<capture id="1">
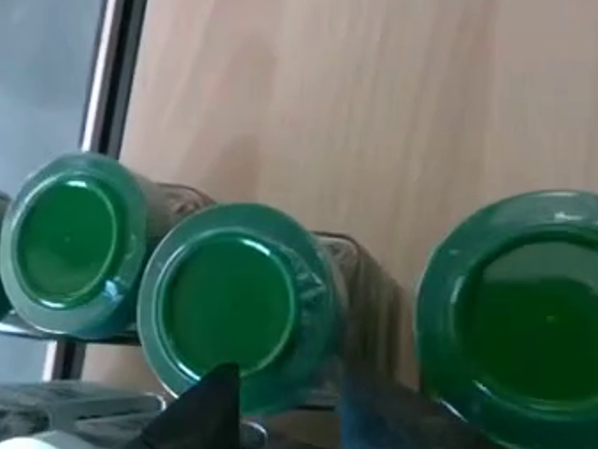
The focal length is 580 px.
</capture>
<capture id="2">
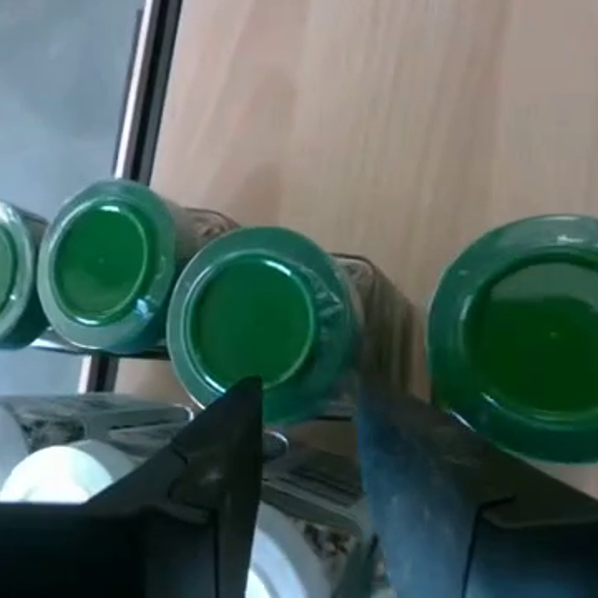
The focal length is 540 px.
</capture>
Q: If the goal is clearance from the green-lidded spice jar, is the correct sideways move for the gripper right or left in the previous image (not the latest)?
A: right
